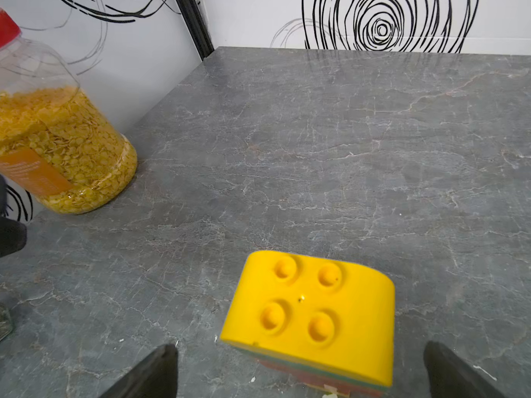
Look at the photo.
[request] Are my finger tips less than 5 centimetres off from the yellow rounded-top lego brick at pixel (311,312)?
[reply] Yes.
